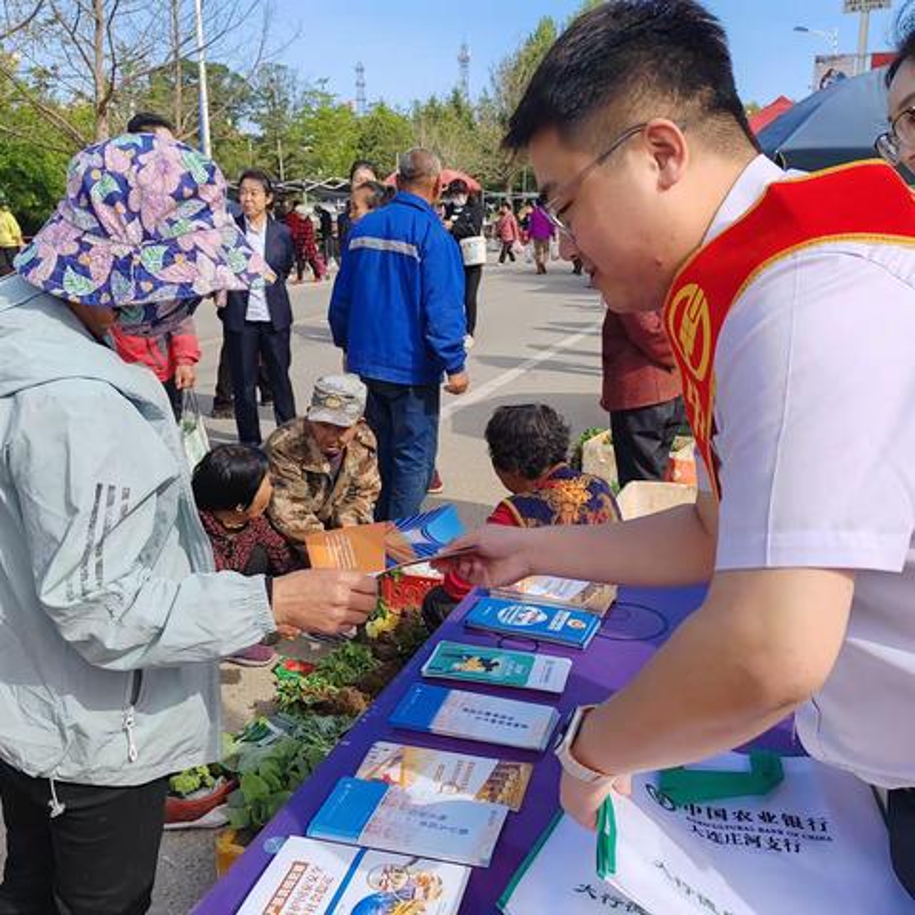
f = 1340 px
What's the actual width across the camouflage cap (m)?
~0.18 metres.
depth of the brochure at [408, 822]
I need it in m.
~1.60 metres.
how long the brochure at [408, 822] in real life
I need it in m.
~0.22 metres.
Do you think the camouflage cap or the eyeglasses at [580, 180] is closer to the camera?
The eyeglasses.
